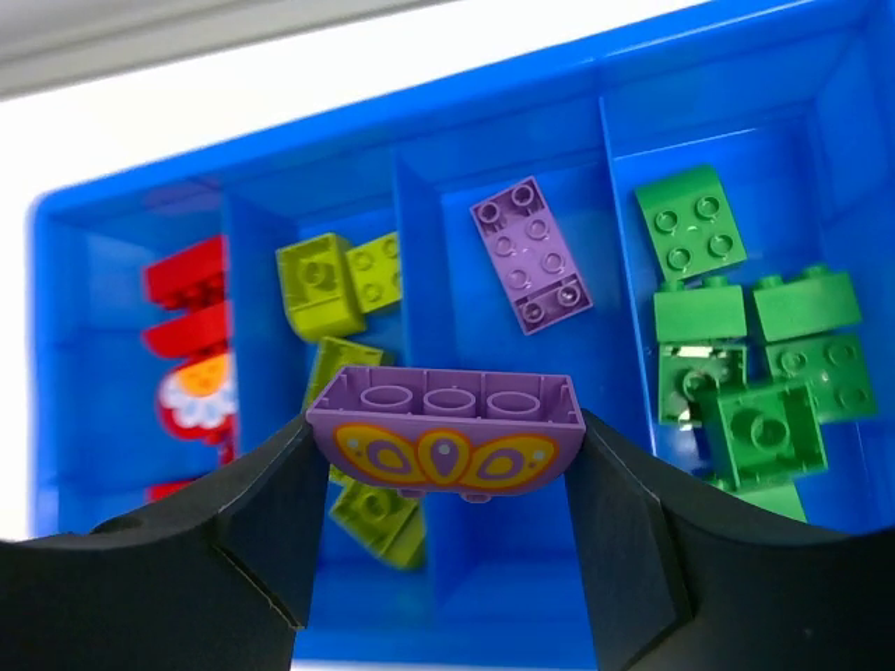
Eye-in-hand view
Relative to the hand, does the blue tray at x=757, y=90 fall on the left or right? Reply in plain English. Right, that's it.
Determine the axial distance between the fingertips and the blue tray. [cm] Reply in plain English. 12.1 centimeters forward.
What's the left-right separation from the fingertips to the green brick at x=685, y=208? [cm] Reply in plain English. Maybe 9.6 centimeters to the right.
